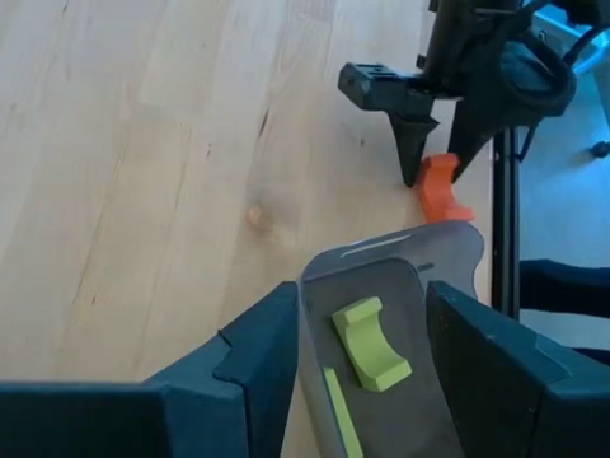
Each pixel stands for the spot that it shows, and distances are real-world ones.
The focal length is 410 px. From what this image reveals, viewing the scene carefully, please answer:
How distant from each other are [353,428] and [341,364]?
45mm

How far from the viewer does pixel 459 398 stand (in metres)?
0.080

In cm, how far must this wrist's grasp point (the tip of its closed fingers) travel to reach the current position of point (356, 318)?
19.1

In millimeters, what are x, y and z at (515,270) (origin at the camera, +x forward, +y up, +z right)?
(386, -40, 201)

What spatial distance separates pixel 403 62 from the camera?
40.3cm

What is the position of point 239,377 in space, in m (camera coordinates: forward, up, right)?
(0.060, -0.022, -0.010)

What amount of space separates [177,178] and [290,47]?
15.9 centimetres

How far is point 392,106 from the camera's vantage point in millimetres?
298

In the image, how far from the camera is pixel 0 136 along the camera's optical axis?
0.918ft

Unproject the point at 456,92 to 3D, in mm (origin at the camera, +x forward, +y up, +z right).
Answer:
(309, 104, 116)

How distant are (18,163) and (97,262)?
84mm

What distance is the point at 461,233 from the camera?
28.7 cm

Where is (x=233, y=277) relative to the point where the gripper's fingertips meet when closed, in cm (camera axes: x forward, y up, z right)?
(19.5, -1.6, -6.6)

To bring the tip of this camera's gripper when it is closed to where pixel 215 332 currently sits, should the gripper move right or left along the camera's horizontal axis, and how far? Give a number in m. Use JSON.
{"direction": "left", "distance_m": 0.077}

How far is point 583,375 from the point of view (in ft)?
0.195

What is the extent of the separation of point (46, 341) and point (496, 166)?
0.413 meters

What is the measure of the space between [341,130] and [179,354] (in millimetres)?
223

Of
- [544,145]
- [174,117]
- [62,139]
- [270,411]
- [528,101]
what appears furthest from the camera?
[544,145]

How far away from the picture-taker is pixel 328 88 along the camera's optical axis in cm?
36.8

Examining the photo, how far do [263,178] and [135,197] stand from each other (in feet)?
0.313

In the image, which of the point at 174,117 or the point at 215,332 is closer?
the point at 215,332

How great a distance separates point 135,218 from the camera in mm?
293

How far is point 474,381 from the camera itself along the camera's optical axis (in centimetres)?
7.3

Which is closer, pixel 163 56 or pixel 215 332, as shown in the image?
pixel 215 332

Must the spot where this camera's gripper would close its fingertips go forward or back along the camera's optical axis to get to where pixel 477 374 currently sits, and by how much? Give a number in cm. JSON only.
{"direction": "back", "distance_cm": 3.7}

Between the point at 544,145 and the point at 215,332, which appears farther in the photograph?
the point at 544,145

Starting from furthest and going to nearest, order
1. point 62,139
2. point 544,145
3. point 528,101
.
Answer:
1. point 544,145
2. point 62,139
3. point 528,101
